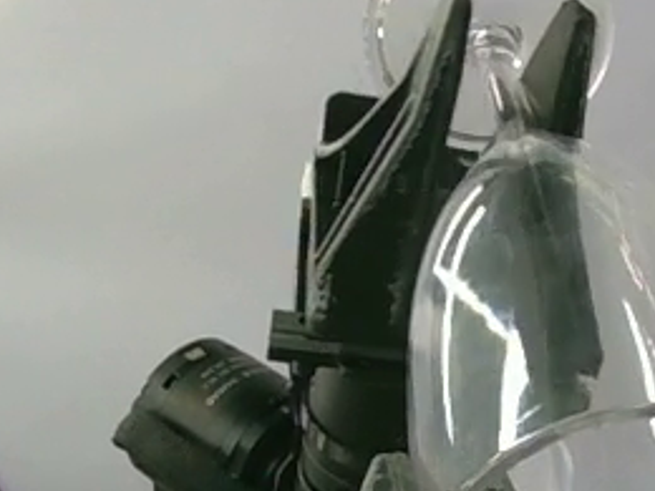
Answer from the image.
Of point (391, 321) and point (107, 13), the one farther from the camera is point (107, 13).
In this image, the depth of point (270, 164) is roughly 80 cm.
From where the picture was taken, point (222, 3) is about 81 cm away.
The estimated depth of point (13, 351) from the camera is 84 cm.
